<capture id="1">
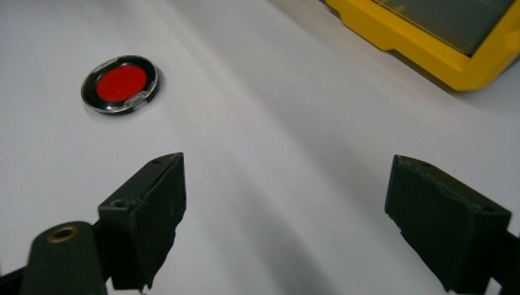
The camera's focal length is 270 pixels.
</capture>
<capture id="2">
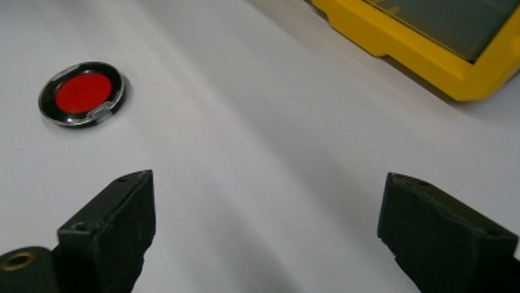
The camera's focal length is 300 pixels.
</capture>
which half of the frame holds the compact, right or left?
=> left
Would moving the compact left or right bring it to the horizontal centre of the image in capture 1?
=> right
